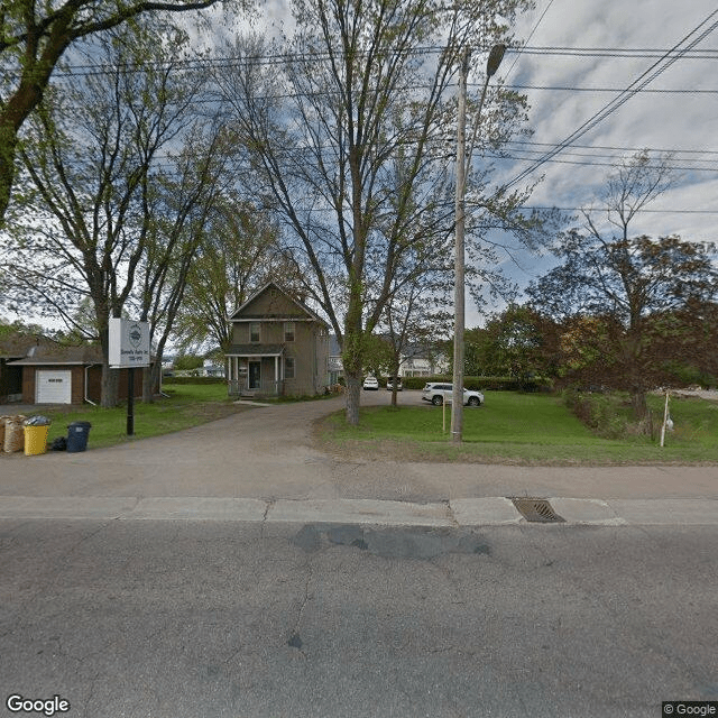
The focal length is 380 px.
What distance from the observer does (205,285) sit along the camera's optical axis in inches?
1228

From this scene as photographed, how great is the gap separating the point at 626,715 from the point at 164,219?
22.1 metres

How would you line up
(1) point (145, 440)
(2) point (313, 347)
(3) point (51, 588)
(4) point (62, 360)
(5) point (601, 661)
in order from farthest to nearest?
1. (2) point (313, 347)
2. (4) point (62, 360)
3. (1) point (145, 440)
4. (3) point (51, 588)
5. (5) point (601, 661)

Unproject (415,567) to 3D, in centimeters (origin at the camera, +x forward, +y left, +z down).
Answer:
(372, -55, 202)

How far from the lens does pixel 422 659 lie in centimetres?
251

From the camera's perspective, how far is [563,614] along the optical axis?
9.81ft

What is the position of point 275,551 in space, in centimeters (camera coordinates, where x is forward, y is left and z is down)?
(401, 87, 201)

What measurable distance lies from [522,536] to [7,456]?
9599 millimetres

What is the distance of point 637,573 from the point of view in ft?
11.7

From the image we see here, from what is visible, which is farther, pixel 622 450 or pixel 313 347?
pixel 313 347

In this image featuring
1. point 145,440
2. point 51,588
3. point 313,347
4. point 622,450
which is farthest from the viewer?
point 313,347

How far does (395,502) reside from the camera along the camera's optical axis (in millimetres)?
5484

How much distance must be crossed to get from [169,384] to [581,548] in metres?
47.8

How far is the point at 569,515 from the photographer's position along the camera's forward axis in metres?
4.99

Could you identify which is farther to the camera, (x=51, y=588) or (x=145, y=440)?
(x=145, y=440)

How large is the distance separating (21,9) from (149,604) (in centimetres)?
1220

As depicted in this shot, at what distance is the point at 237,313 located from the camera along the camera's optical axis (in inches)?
1085

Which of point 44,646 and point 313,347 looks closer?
point 44,646

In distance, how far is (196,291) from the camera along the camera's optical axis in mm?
30234

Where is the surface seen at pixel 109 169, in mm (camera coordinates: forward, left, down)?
(17000, 11060, -8376)

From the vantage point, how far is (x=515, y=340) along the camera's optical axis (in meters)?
40.4

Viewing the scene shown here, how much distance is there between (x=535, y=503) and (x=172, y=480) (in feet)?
18.6

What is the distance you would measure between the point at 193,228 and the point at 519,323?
3141cm
